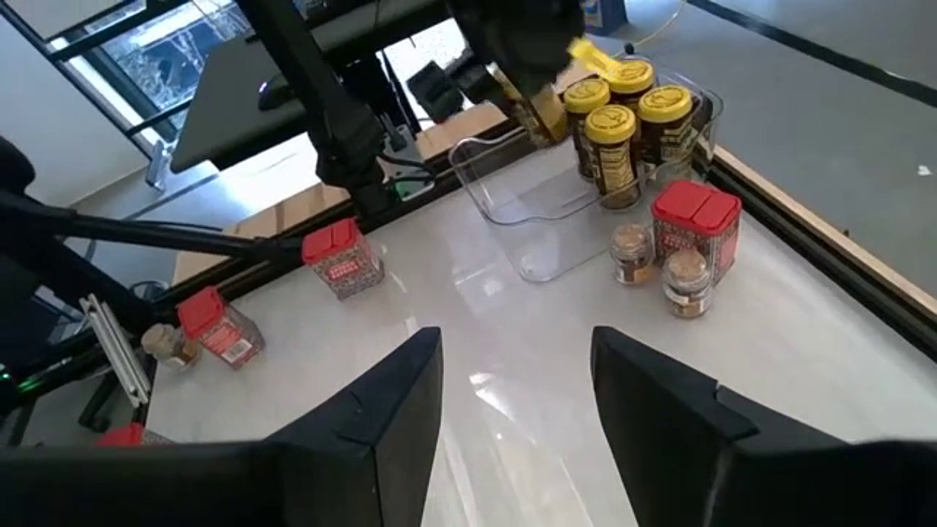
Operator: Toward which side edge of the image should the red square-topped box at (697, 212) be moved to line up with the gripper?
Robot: Left
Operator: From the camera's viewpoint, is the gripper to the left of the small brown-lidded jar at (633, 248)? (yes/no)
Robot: Yes
